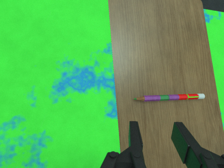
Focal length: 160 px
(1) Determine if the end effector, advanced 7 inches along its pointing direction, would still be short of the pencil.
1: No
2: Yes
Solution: 1: No
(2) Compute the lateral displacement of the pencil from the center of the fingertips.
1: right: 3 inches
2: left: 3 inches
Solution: 1: right: 3 inches
